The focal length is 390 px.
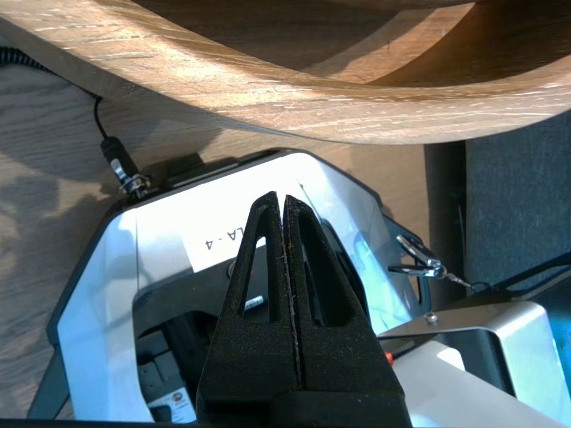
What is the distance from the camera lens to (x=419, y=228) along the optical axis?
0.84m

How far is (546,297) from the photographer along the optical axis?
329 millimetres

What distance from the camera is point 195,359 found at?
523 millimetres

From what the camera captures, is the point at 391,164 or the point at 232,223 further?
the point at 391,164

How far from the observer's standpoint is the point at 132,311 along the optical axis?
435 mm

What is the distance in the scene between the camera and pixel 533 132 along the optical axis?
61.9 cm

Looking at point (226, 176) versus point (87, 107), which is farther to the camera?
point (87, 107)

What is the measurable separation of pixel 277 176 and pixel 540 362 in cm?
29.9

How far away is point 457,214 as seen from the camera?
2.820ft

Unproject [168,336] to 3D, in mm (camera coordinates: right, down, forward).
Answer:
(-156, 162, 500)

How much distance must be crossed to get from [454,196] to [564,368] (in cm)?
54.9

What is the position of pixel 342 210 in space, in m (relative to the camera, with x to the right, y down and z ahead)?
(0.073, -0.005, 0.512)

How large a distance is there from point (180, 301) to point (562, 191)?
0.56 m

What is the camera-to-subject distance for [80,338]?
422 millimetres

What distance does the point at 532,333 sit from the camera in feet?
1.03

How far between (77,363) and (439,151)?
74.5cm

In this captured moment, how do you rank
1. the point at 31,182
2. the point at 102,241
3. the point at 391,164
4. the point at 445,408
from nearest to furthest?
the point at 445,408 < the point at 102,241 < the point at 31,182 < the point at 391,164

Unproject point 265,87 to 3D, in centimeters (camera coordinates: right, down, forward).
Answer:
(-0.5, -3.0, 9.3)

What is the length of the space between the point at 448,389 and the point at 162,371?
0.37 meters

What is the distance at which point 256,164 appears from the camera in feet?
1.47

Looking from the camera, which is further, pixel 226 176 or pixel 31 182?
pixel 31 182

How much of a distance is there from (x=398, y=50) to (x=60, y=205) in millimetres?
578

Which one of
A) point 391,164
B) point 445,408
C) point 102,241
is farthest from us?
point 391,164
